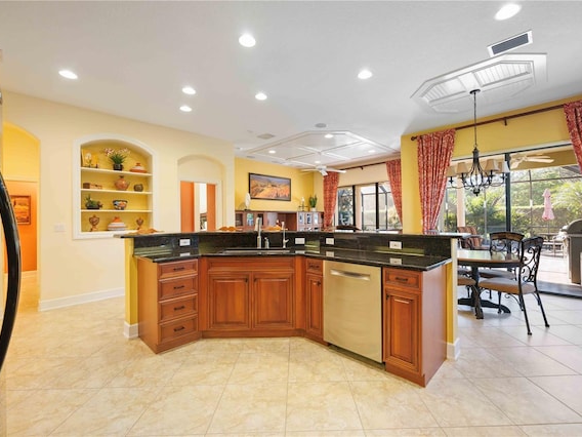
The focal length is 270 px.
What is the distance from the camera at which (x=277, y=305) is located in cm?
285

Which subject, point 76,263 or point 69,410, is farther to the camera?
point 76,263

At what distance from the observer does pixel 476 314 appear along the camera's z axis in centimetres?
329

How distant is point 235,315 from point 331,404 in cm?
137

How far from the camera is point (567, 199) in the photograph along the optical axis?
4955 mm

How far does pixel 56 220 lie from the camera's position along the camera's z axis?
4.22 m

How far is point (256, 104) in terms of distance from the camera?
4158 millimetres

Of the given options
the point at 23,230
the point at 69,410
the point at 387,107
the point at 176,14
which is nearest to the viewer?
the point at 69,410

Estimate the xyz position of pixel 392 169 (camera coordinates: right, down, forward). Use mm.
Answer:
(2899, -1376, 7433)

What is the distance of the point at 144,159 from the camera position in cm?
525

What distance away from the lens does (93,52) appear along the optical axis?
2.91m

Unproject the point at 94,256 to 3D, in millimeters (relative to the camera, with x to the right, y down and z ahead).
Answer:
(-3192, 629, 4552)

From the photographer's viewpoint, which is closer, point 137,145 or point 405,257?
point 405,257

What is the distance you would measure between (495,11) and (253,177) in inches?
258

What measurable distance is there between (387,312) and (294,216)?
658cm

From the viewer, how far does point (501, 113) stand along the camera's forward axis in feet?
14.3

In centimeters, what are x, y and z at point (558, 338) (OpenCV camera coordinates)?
(282, 126, 267)

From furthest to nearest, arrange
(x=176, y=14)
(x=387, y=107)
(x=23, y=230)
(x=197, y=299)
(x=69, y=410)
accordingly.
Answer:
(x=23, y=230)
(x=387, y=107)
(x=197, y=299)
(x=176, y=14)
(x=69, y=410)

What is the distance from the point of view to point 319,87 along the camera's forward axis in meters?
3.58

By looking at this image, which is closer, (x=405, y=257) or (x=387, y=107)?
(x=405, y=257)

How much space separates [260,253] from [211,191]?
4.06 meters

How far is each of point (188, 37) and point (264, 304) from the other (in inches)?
108

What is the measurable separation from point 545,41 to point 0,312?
4382 mm
